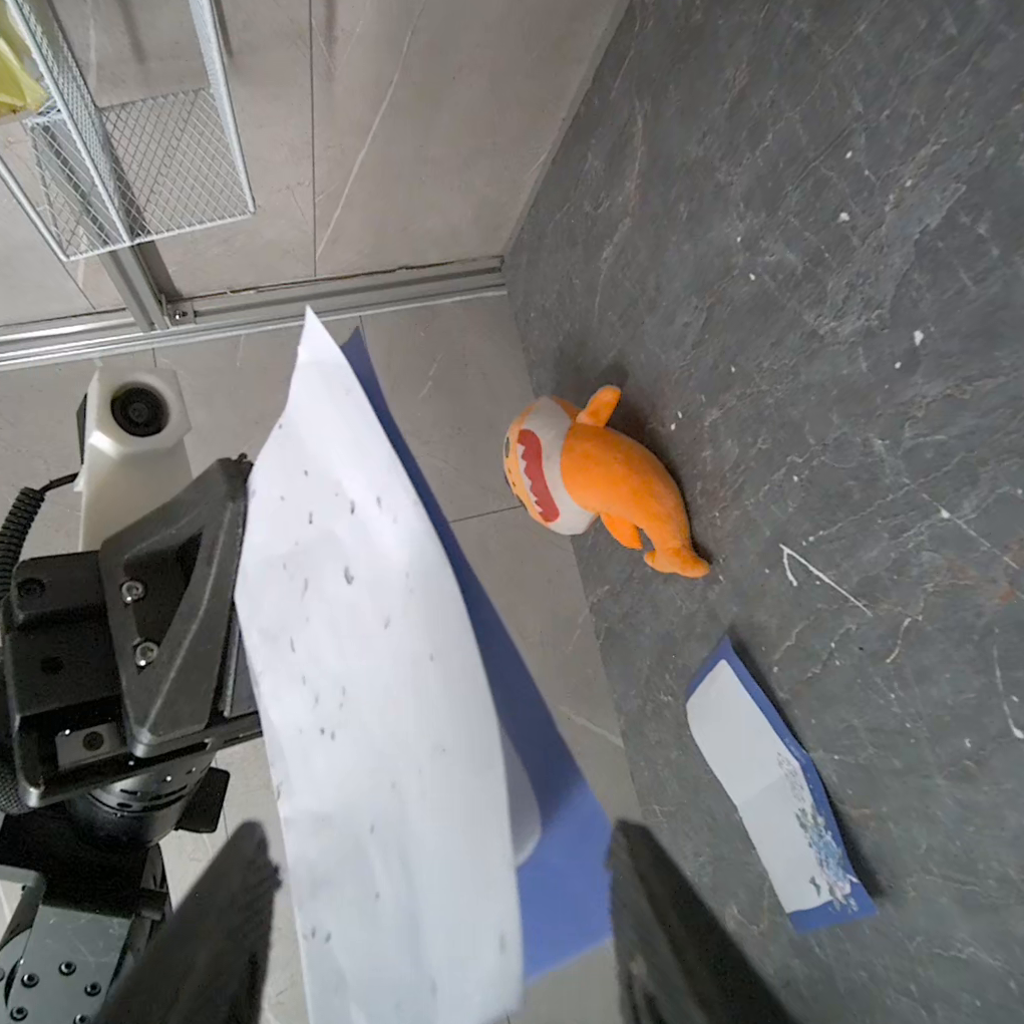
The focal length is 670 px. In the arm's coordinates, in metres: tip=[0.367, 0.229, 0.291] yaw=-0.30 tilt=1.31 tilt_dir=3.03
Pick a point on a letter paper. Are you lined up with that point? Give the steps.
Letter paper: pixel (365, 658)
Going straight down, the gripper lands at: (502, 838)
Gap right in the image ≈ -0.041 m
Gap up in the image ≈ -0.007 m (measured in the arm's xy plane; from this camera angle, the point appears above the landing spot)
Image right, in the arm's axes = (cos(yaw), sin(yaw)) = (cos(-0.30), sin(-0.30)) = (0.955, -0.296)
Image up, in the arm's axes = (-sin(yaw), cos(yaw)) = (0.296, 0.955)
Move = gap right * image right + gap up * image up = -0.041 * (0.955, -0.296) + (-0.007) * (0.296, 0.955) = (-0.041, 0.005) m
New position = tip + move = (0.367, 0.229) + (-0.041, 0.005) = (0.326, 0.234) m
Length of the move = sqrt((-0.041)^2 + 0.005^2) = 0.041 m
Lined up (within 0.02 m)? 0.041 >= 0.02, so no
